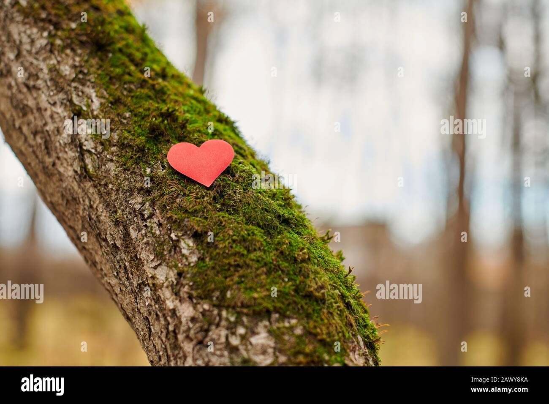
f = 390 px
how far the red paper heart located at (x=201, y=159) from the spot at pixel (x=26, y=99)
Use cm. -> 16.7 centimetres.
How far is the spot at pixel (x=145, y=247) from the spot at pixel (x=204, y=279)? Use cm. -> 4.9 centimetres.
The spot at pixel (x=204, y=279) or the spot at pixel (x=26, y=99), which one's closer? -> The spot at pixel (x=204, y=279).
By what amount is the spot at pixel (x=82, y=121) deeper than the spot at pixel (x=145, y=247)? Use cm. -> 4.1 centimetres.
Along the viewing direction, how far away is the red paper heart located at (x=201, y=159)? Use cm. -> 25.7 centimetres.
